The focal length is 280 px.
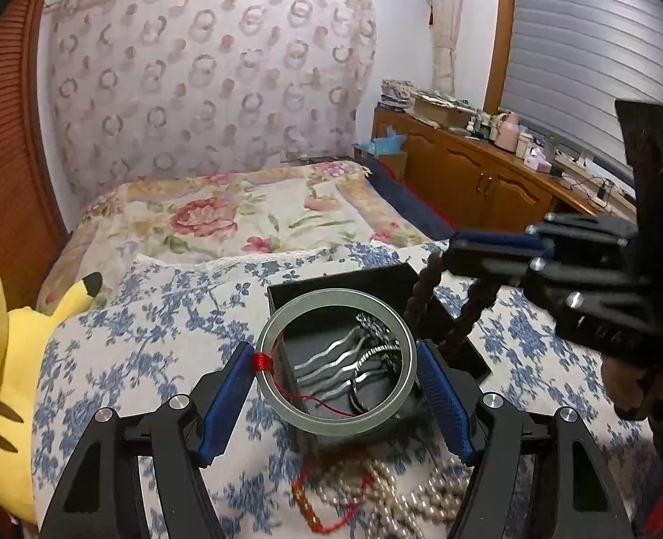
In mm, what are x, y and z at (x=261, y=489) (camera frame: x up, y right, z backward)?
(-147, -48, -143)

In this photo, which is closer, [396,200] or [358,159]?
[396,200]

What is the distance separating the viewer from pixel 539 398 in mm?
200

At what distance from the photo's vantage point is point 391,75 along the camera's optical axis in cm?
185.0

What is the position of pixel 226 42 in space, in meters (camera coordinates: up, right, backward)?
(1.436, -0.670, -1.270)

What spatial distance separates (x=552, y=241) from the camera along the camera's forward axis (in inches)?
4.63

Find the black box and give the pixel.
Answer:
(287, 293)

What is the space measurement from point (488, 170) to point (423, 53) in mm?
1309

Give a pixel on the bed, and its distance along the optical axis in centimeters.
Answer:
(227,222), 91.6 centimeters

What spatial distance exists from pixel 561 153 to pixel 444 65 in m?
1.045

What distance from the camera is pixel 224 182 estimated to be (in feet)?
3.769

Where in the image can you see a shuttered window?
(599,65)

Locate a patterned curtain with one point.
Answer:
(208, 84)

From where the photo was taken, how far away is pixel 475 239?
0.138 m

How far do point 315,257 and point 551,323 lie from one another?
1.953 feet

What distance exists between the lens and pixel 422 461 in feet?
0.542

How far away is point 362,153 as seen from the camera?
1.827 metres

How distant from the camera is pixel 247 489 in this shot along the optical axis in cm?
14.1

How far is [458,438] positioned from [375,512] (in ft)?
0.431

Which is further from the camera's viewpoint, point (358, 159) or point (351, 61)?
point (351, 61)
